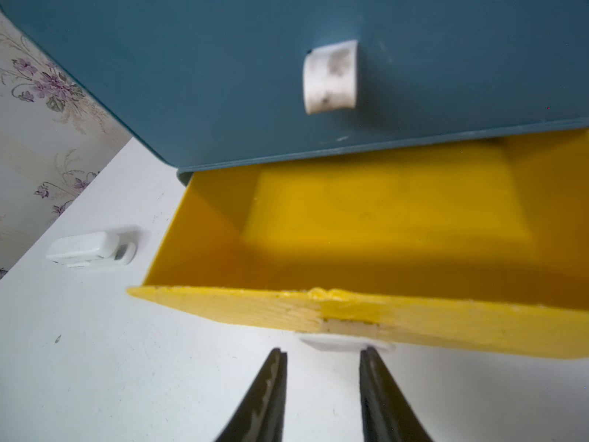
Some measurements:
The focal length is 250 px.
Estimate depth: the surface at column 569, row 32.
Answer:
The surface at column 569, row 32 sits about 5.7 centimeters away.
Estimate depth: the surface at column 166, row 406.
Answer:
The surface at column 166, row 406 sits about 22.9 centimeters away.
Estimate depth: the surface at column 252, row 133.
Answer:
The surface at column 252, row 133 sits about 10.5 centimeters away.
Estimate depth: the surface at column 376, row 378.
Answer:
The surface at column 376, row 378 sits about 7.4 centimeters away.
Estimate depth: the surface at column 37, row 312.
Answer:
The surface at column 37, row 312 sits about 34.8 centimeters away.
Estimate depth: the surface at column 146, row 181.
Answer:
The surface at column 146, row 181 sits about 41.6 centimeters away.
